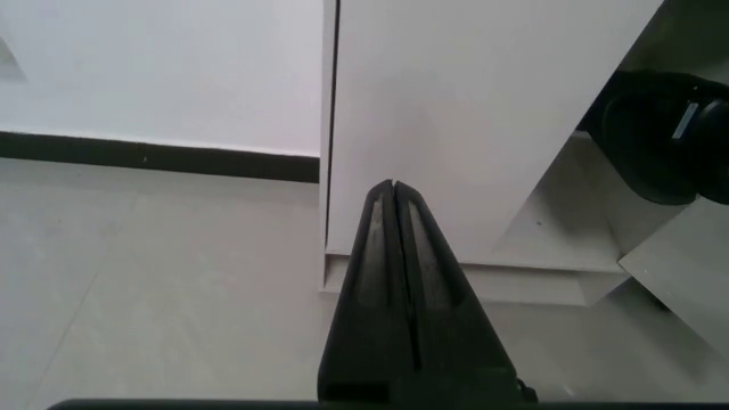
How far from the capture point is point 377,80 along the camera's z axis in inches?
11.44

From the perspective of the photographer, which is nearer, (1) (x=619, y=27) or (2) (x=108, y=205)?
(1) (x=619, y=27)

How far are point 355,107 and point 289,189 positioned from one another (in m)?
0.396

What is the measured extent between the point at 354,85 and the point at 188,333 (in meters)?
0.434

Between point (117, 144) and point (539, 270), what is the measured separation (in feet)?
2.535

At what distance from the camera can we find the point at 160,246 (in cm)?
59.6

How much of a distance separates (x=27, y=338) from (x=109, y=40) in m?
0.432

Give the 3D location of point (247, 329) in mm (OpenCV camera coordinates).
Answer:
(-166, 175, 537)

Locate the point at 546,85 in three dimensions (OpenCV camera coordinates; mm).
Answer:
(151, -101, 296)

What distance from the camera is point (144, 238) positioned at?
602mm

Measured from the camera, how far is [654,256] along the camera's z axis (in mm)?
468

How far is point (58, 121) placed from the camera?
615mm

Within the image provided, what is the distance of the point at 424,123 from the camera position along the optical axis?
0.324m

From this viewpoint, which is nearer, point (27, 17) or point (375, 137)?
point (375, 137)

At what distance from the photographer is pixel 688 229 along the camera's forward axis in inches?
16.60

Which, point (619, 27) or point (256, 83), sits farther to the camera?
point (256, 83)

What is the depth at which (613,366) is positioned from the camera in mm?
570
